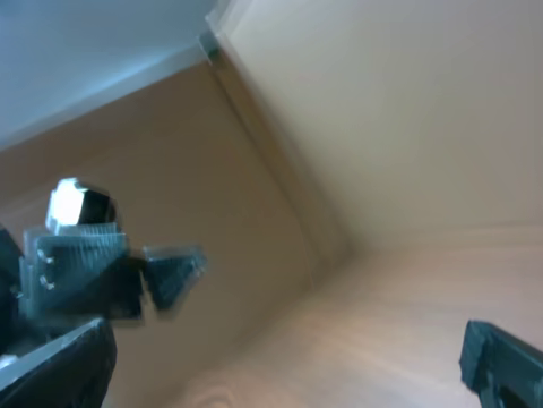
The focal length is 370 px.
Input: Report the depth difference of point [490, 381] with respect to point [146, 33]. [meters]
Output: about -1.337m
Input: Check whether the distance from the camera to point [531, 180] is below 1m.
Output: yes
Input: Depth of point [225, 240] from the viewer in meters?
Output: about 1.054m
